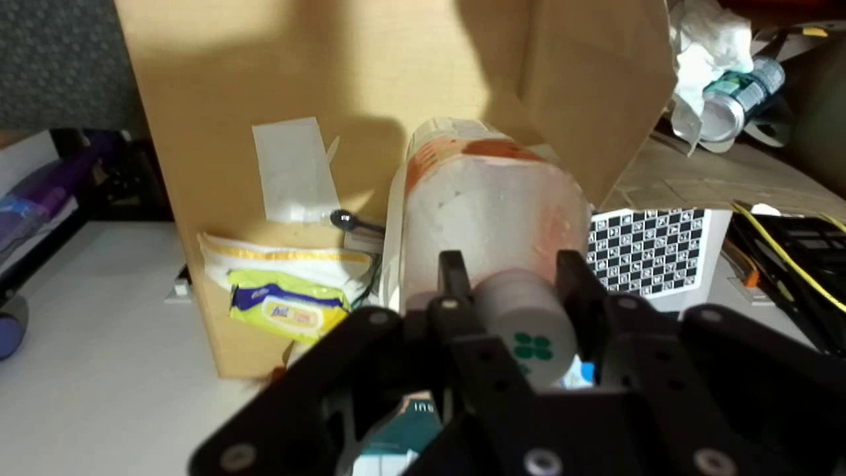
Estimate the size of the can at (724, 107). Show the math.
True size ≈ 11.0 cm
Endpoints: (699, 136), (769, 58)
Size in the image = √((769 − 699)² + (136 − 58)²) = 105 px
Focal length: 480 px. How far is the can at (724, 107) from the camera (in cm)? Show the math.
Depth = focal length × true size / size in the image = 480 × 11.0 / 105 = 50.3 cm
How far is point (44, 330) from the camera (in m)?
1.105
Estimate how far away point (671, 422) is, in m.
0.078
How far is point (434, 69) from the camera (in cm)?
68.0
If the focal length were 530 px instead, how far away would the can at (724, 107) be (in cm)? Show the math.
Depth = focal length × true size / size in the image = 530 × 11.0 / 105 = 55.5 cm
